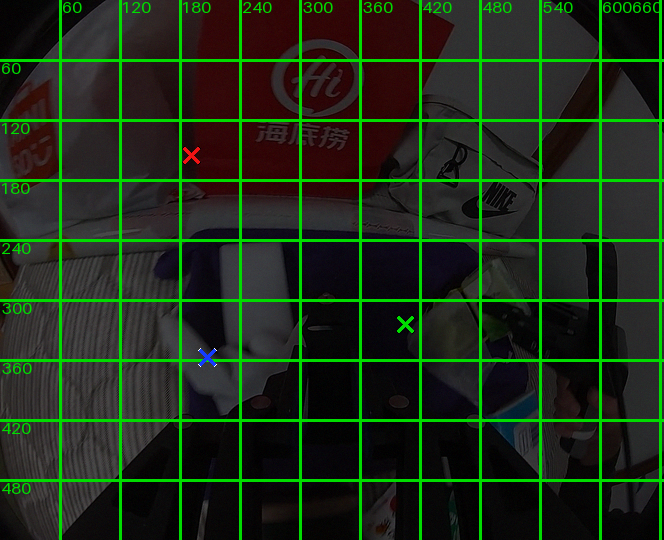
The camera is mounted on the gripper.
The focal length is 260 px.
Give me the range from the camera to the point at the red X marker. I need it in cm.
about 23.5 cm
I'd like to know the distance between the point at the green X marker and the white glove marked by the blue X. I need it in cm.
about 19.1 cm
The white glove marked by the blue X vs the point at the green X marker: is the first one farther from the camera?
no
